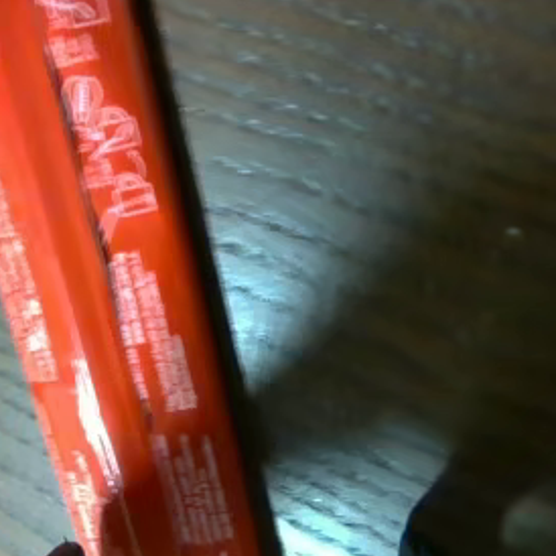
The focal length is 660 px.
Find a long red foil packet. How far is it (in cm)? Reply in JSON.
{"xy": [37, 57], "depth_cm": 8.0}
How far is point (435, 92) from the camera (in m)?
0.076
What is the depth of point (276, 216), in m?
0.087
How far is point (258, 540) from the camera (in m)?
0.105
